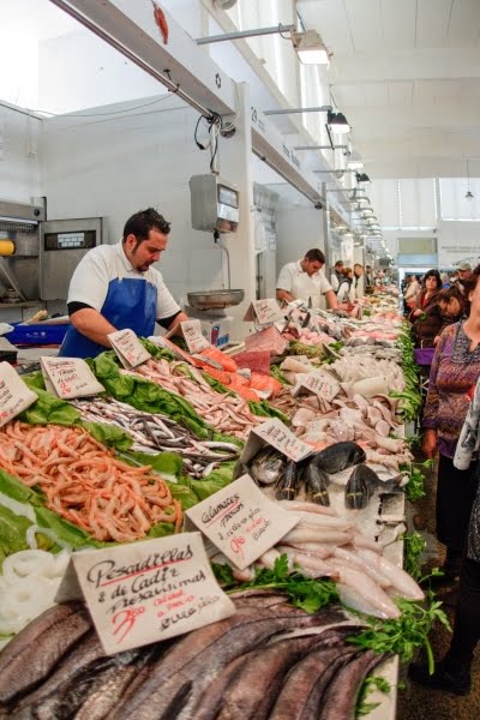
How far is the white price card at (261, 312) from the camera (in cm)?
602.3
